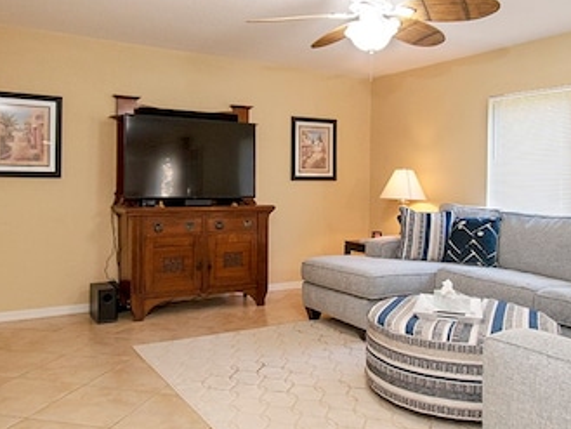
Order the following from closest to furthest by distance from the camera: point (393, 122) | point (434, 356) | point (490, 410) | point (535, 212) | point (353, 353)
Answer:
1. point (490, 410)
2. point (434, 356)
3. point (353, 353)
4. point (535, 212)
5. point (393, 122)

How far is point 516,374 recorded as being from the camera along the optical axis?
1.86 m

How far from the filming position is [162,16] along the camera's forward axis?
417cm

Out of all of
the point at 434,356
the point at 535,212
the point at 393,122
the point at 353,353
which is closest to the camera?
the point at 434,356

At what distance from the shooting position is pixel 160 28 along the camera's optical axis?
4.51 m

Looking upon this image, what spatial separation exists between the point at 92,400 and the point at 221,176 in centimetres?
250

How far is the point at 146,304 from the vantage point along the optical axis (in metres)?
4.77

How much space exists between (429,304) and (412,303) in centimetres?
25

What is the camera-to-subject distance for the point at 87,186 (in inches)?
198

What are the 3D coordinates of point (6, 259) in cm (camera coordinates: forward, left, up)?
(476, 224, -35)

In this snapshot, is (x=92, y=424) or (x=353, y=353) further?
(x=353, y=353)

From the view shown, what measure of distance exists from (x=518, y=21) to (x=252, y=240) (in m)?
2.83

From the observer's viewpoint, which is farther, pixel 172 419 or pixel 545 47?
pixel 545 47

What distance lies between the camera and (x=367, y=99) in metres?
6.46

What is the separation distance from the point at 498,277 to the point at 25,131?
3.86 metres

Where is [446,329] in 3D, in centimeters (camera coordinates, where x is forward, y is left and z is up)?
(283, -80, -56)

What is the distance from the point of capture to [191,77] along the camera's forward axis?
538 cm

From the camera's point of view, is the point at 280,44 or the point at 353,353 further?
the point at 280,44

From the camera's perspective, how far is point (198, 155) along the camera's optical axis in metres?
5.09

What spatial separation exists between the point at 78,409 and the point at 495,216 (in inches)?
134

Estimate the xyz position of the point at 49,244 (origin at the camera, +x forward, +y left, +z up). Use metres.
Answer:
(4.91, 1.96, -0.23)

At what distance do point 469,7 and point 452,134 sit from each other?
2795mm

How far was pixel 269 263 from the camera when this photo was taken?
5995mm
